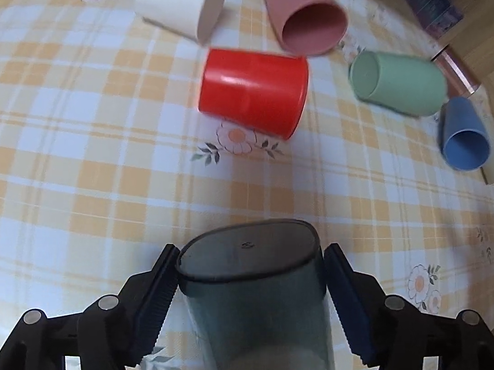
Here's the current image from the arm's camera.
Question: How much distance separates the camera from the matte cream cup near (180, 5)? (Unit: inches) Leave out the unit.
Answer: 7.2

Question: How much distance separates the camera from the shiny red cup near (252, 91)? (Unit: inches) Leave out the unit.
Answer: 6.7

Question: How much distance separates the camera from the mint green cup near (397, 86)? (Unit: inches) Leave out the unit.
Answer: 9.7

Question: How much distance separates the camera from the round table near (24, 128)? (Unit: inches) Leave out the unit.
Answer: 6.0

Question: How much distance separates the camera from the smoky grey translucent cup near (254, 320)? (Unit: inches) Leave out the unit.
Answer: 3.6

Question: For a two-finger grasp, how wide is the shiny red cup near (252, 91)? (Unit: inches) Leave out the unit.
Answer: 2.7

